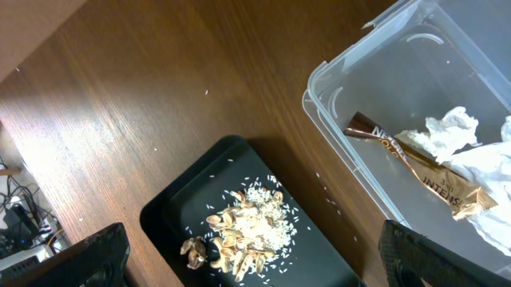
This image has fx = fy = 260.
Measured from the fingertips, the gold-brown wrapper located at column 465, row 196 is 11.3 in away.
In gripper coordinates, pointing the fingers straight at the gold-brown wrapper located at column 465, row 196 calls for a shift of 8.8 in to the right and 3.9 in down.
